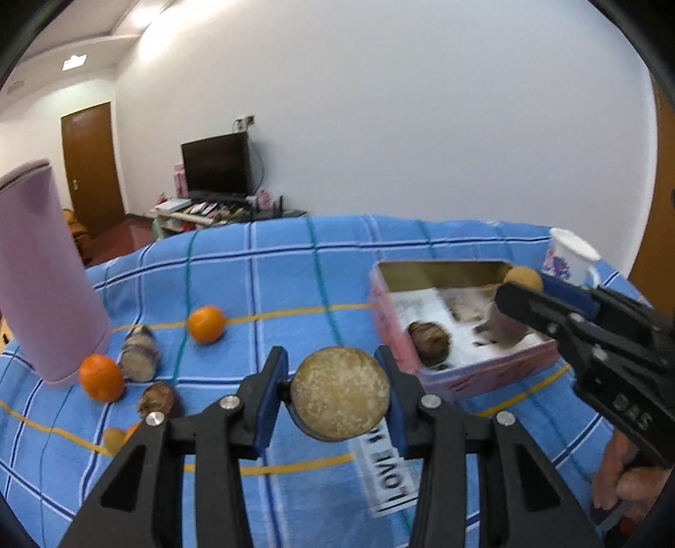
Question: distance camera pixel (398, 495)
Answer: 12 cm

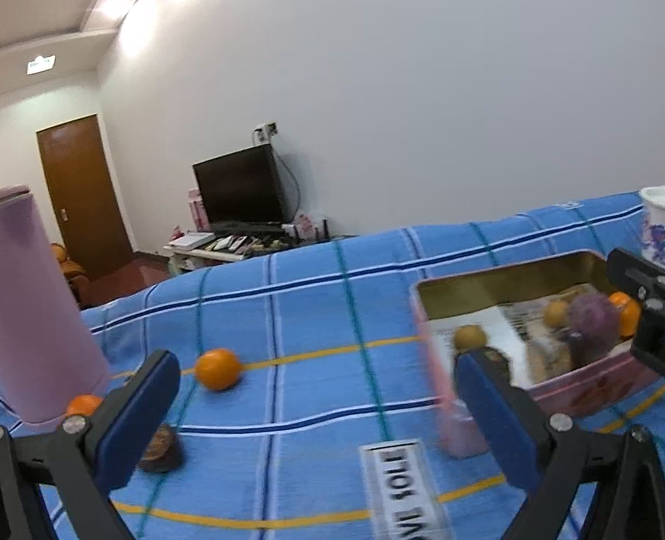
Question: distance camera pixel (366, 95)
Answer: 135 cm

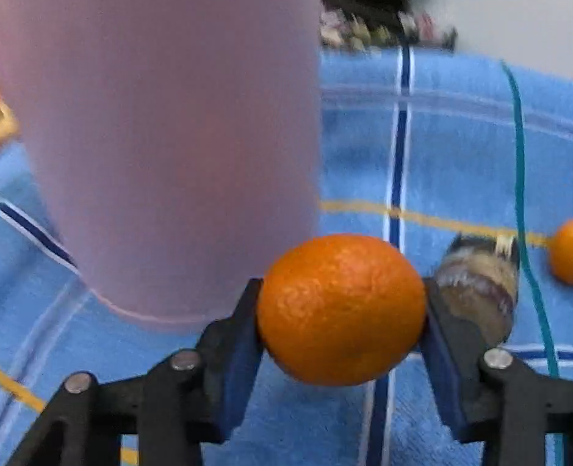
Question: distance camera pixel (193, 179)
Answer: 12 cm

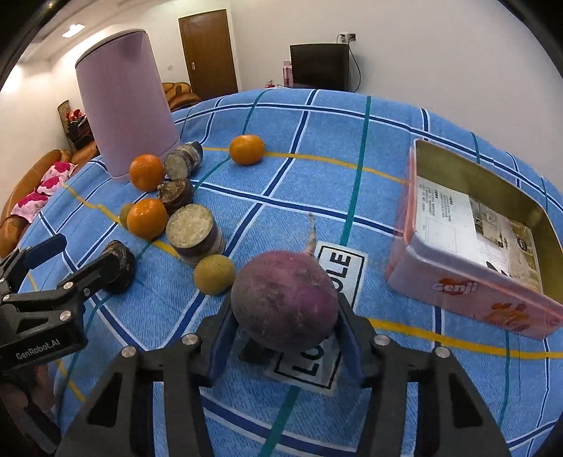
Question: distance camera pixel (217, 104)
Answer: 29 cm

